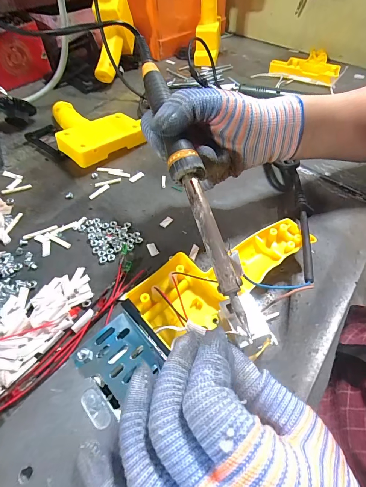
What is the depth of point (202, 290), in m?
0.238
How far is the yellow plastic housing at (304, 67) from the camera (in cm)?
58.9
